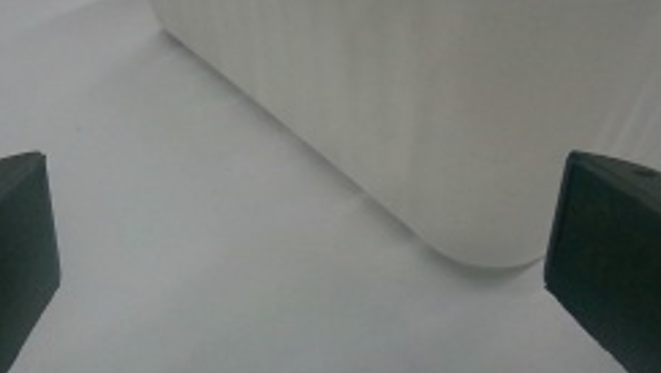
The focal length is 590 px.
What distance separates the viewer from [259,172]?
0.221 metres

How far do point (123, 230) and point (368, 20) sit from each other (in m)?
0.111

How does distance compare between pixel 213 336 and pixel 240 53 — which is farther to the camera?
pixel 240 53

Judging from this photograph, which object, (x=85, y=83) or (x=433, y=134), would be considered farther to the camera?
(x=85, y=83)

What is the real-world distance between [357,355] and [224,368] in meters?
0.037

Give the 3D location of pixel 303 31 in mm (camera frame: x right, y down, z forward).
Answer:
(-9, -46, 177)

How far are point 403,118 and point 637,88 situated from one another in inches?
2.07

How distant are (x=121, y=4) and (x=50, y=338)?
22.1 centimetres

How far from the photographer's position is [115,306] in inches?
6.90

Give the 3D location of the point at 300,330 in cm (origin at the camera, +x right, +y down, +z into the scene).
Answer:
(-0.9, 4.1, 17.0)

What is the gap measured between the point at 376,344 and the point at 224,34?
13.0 centimetres

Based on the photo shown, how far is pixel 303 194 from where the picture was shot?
0.695 feet

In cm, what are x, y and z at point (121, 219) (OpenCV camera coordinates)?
(-7.5, 1.2, 20.3)

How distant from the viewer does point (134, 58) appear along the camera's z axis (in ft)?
0.930

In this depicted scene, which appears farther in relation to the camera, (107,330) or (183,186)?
(183,186)

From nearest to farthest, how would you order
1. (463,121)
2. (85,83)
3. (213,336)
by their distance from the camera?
1. (463,121)
2. (213,336)
3. (85,83)

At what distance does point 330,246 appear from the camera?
194mm

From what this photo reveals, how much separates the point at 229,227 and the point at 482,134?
9.5cm

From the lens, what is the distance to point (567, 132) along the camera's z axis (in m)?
0.136

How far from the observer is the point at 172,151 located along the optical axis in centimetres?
23.1

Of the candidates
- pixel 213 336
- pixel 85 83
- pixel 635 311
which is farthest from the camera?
pixel 85 83

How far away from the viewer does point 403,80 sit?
0.150 metres

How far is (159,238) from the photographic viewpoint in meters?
0.196
